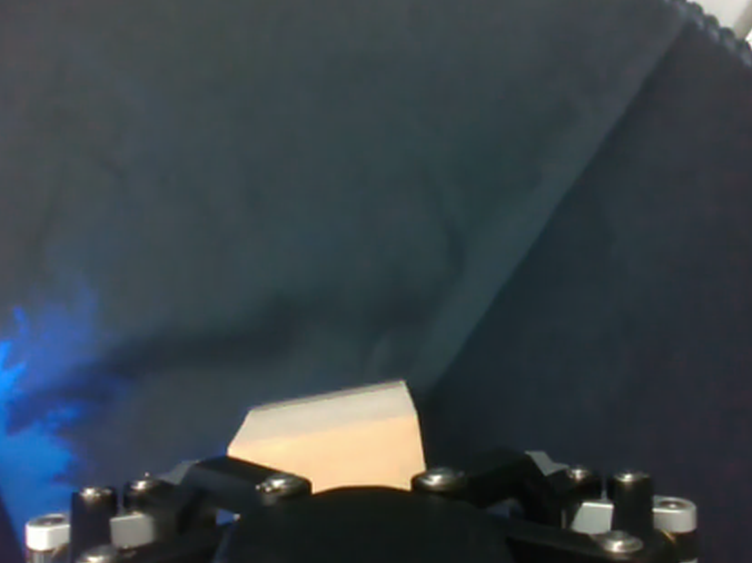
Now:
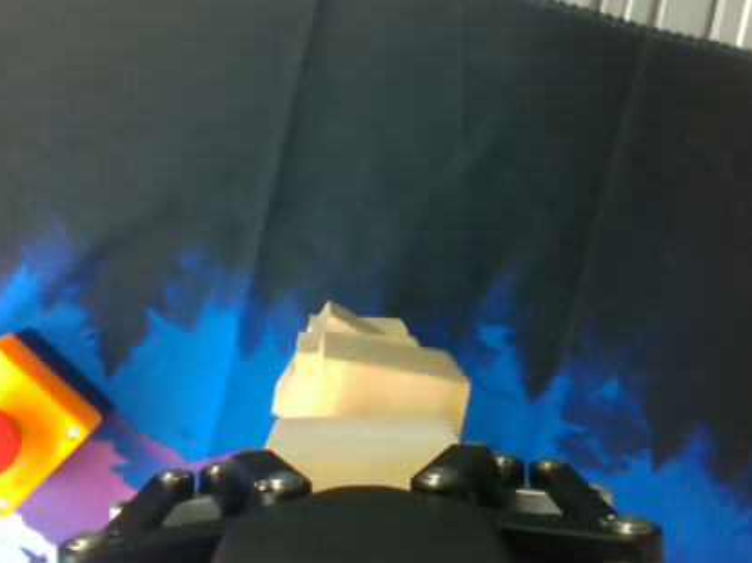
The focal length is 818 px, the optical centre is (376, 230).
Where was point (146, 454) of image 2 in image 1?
out of view
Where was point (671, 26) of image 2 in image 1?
out of view
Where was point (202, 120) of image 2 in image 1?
[379, 221]
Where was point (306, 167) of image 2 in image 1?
[512, 358]
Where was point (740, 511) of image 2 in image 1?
out of view
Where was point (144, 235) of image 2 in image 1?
[215, 366]
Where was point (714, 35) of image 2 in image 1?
out of view
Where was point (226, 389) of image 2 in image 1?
out of view
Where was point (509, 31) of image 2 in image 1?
out of view
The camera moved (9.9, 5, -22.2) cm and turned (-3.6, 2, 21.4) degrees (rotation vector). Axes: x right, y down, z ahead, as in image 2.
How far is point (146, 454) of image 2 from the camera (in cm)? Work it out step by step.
In image 1: out of view, so can't triangulate
Depth by eye ≈ 54.2 cm
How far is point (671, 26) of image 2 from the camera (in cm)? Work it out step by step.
In image 1: out of view, so can't triangulate
Depth by eye ≈ 55.7 cm
